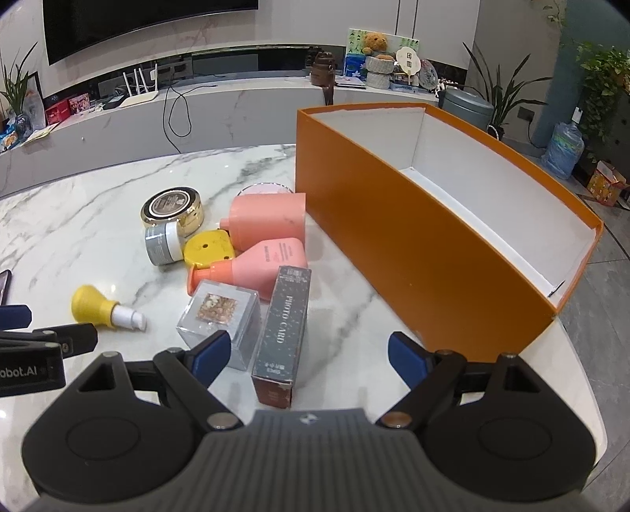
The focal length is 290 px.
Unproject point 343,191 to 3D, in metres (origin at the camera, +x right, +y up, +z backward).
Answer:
(0.030, 0.066, -0.262)

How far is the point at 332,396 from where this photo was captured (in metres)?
0.20

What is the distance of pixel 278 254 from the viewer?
24.2cm

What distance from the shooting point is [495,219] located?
13.10 inches

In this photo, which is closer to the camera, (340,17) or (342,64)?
(340,17)

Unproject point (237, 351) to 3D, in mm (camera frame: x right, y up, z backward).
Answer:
(-49, -59, -190)

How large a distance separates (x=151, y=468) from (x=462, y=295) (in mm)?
190

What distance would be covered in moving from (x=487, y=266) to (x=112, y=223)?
1.355ft

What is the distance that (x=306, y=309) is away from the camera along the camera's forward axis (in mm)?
192

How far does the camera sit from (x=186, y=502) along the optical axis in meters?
0.03

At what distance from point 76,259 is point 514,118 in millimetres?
2315

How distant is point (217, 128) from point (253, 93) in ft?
0.80

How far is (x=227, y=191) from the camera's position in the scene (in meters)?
0.38

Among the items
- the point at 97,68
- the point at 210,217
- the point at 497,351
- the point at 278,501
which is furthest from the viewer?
the point at 97,68

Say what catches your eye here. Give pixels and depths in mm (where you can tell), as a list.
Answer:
- orange box (414, 244): 205 mm
- clear cube box (221, 315)

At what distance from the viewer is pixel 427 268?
0.654 feet

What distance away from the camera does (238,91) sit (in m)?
1.12
